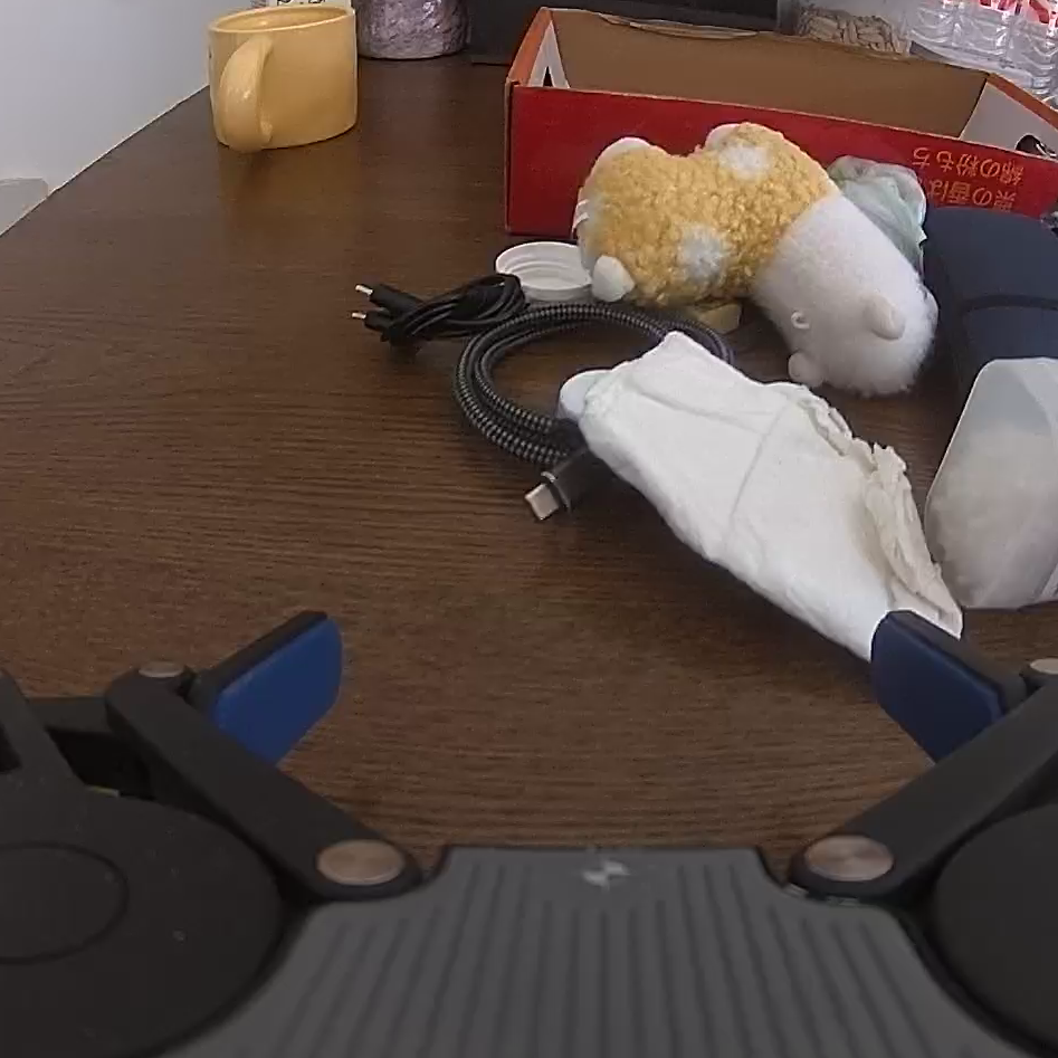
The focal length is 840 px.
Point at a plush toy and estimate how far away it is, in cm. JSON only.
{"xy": [733, 219], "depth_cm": 28.4}
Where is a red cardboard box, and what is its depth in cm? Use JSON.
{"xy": [950, 149], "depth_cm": 34.6}
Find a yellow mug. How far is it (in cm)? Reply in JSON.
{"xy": [279, 63], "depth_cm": 43.1}
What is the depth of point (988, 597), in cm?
20.1
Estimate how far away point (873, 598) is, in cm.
19.7
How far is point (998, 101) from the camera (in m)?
0.518
